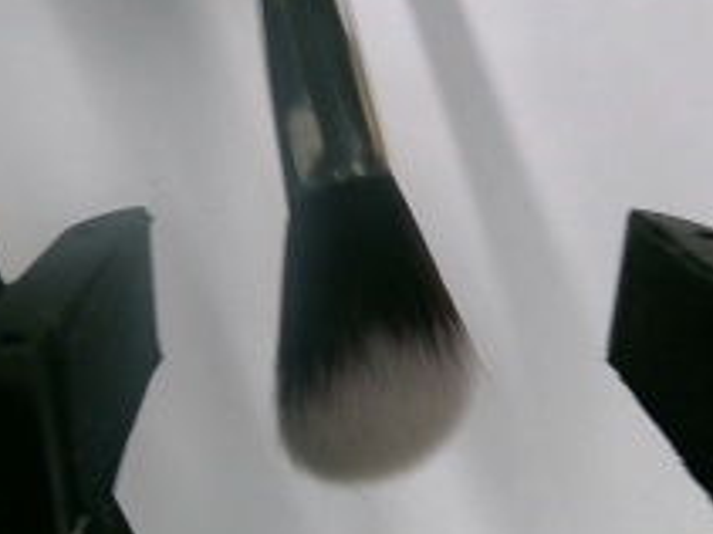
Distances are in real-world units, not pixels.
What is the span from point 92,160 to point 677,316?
0.167 m

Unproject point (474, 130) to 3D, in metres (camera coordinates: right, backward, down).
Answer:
(0.033, -0.205, -0.038)

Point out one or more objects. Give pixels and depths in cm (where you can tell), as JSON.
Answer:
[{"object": "ferrule", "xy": [315, 79], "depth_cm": 9.7}, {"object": "bristles", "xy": [366, 346]}]

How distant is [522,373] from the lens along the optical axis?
221mm

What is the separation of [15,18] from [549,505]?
8.30 inches

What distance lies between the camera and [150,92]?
201 mm

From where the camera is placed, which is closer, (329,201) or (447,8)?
(329,201)

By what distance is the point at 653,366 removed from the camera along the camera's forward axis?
0.309 feet

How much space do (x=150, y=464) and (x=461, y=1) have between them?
164 millimetres

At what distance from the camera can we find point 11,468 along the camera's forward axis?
0.072 meters

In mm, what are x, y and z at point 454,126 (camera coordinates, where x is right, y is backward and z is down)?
(27, -205, -39)

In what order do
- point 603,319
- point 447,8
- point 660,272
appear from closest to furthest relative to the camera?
point 660,272
point 447,8
point 603,319

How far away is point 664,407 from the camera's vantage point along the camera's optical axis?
92mm

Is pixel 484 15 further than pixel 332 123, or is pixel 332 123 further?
pixel 484 15

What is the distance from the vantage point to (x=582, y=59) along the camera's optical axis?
0.201 m

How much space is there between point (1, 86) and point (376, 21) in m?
0.107

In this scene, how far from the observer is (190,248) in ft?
0.693

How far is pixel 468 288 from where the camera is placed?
21.5cm
